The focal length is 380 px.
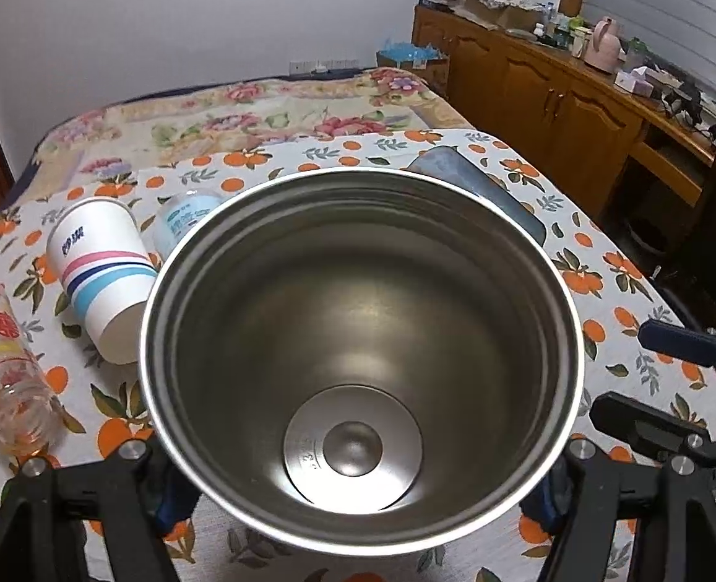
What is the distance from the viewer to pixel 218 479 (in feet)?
0.230

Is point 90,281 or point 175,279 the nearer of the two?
point 175,279

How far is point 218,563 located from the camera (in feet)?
0.445

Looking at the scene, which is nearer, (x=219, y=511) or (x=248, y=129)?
(x=219, y=511)

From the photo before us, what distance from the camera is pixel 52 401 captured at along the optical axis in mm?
151

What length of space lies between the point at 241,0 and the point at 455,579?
219.9 centimetres

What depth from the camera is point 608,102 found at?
3.322 ft

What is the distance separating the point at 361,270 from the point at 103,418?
0.173 metres

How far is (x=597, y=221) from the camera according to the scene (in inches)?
48.89

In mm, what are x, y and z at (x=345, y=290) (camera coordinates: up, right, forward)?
(0, -4, 127)

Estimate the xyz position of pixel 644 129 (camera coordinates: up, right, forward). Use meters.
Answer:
(0.532, 0.975, 0.931)

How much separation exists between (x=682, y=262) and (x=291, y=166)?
110.6 cm

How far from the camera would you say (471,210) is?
0.338 feet

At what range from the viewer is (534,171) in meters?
0.396

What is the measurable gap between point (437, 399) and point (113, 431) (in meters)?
0.173

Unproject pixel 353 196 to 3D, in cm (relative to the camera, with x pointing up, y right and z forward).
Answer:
(2.7, -0.1, 10.9)

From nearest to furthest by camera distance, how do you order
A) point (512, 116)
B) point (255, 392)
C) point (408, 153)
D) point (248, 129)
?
point (255, 392) < point (408, 153) < point (248, 129) < point (512, 116)

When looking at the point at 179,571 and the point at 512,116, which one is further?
the point at 512,116

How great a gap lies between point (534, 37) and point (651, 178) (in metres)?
0.841

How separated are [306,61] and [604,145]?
5.398 ft

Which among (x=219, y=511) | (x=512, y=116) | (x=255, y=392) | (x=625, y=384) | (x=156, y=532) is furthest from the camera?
(x=512, y=116)

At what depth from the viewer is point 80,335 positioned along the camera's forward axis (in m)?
0.203

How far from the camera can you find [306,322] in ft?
0.415
